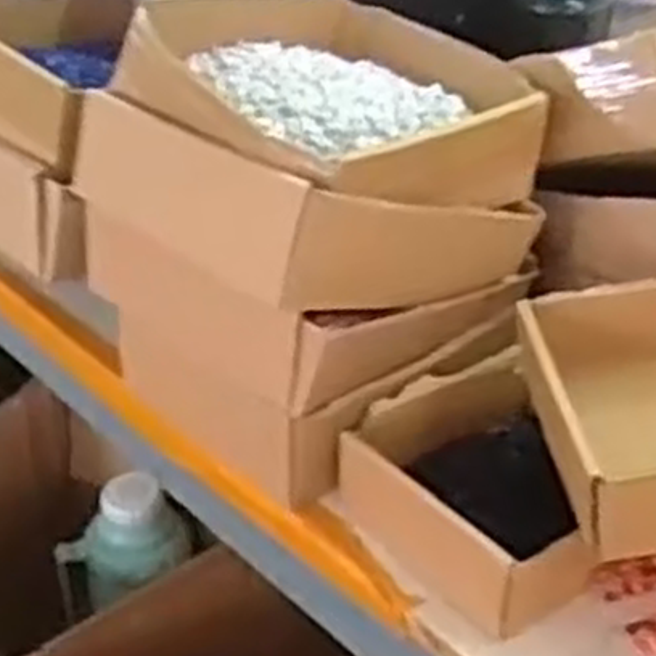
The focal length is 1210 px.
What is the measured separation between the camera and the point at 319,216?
611 millimetres

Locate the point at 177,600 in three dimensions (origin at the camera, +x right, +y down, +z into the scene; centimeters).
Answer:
(-11.7, 21.1, 94.3)

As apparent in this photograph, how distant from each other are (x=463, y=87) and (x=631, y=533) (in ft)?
1.006

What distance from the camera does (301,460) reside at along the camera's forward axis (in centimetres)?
68.9

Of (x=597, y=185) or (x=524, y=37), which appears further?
(x=524, y=37)

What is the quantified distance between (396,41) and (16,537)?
739 mm

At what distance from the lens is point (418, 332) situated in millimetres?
707

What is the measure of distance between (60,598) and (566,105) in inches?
32.78

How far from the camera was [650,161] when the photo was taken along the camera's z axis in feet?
2.334

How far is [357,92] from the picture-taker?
2.364ft

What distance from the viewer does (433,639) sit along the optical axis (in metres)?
0.638

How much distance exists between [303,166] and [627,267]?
24.6 centimetres

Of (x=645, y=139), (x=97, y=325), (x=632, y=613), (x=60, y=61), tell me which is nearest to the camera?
(x=632, y=613)

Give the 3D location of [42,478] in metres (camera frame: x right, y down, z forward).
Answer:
(-0.307, 0.162, 1.291)

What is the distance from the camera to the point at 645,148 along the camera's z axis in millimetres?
708

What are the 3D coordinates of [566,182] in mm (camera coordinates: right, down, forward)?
(144, -89, 744)

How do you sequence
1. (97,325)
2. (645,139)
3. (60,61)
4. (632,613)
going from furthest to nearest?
(60,61) > (97,325) > (645,139) > (632,613)

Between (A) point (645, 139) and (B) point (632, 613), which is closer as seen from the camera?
(B) point (632, 613)

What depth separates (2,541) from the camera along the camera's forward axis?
126.6 cm

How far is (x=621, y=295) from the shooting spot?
26.99 inches

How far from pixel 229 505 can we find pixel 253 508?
0.029 meters

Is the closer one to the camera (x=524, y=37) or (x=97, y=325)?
(x=97, y=325)

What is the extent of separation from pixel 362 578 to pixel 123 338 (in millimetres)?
226
